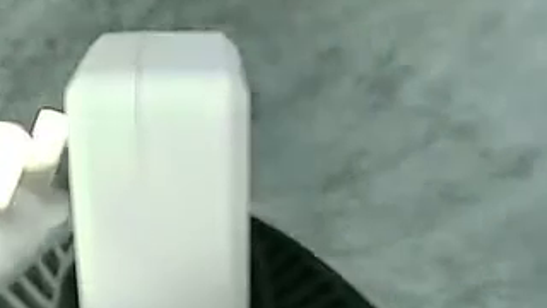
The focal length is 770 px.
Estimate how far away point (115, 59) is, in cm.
10.2
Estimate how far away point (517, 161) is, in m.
0.14
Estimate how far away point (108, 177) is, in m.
0.10
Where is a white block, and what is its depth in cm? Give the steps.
Location: (156, 139)
Opposite edges: (74, 240), (248, 240)
Apparent span = 248 − 74 = 174 px
Physical span ≈ 2.4 cm
Depth = focal length × physical span ÷ apparent span = 770 × 2.4 ÷ 174 = 10.6 cm
